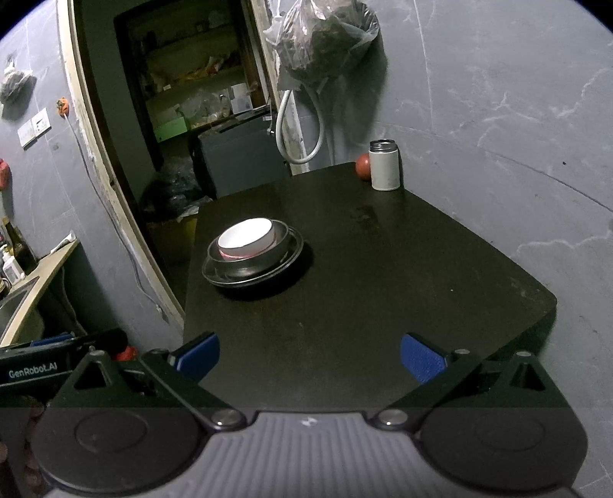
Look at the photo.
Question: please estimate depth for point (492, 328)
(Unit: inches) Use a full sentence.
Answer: The camera sees point (492, 328) at a depth of 10.4 in.

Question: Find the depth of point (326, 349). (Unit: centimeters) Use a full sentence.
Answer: The distance between the lens and point (326, 349) is 29.8 cm.

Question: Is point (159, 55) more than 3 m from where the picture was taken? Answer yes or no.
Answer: No

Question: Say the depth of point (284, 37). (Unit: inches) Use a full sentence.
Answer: From the viewpoint of this photo, point (284, 37) is 19.1 in away.

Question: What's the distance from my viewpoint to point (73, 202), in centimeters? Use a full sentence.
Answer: The distance from the camera to point (73, 202) is 78.4 cm.

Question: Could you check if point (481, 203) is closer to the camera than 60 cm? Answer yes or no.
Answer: Yes

